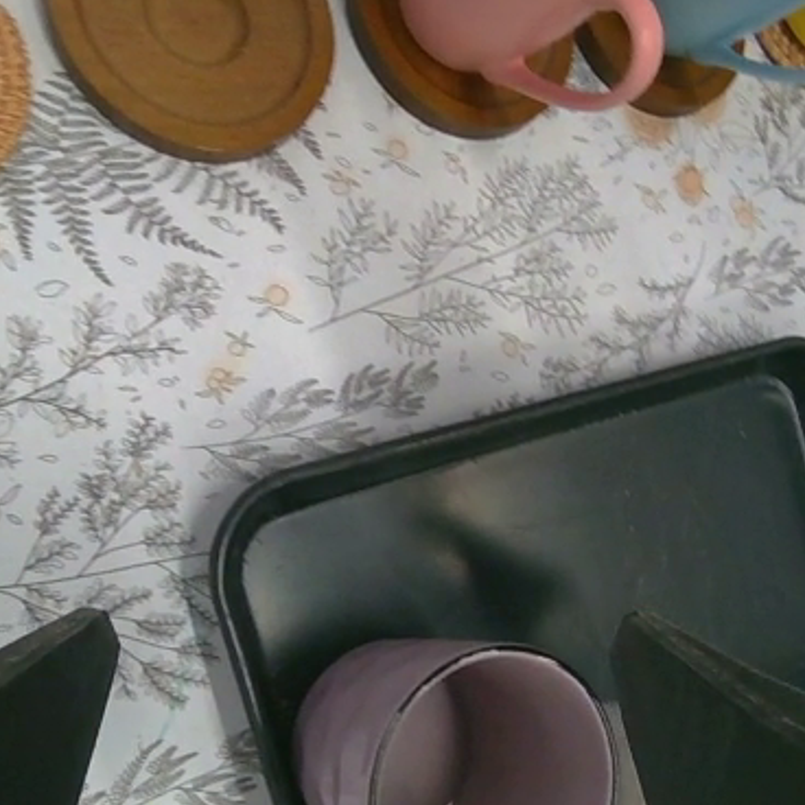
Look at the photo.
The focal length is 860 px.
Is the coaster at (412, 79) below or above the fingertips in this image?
Above.
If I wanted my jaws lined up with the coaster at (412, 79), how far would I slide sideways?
1.7 cm right.
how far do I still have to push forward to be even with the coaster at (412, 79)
28.3 cm.
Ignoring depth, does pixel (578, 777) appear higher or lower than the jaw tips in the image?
Lower.
